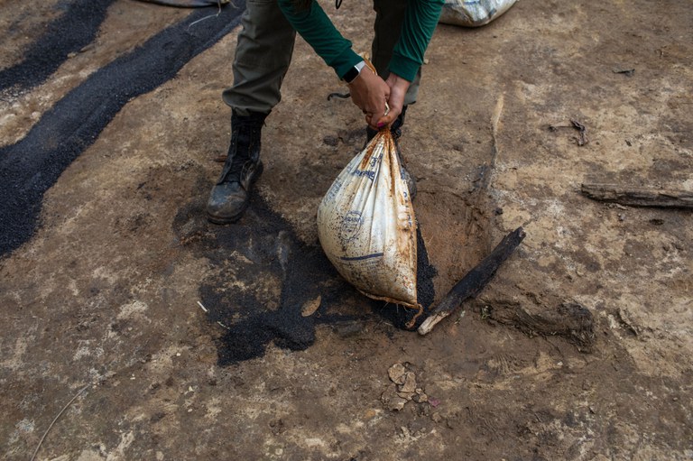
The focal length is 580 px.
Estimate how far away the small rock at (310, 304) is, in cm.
238.9
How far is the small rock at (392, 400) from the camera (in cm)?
207.4
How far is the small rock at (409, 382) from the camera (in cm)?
212.3
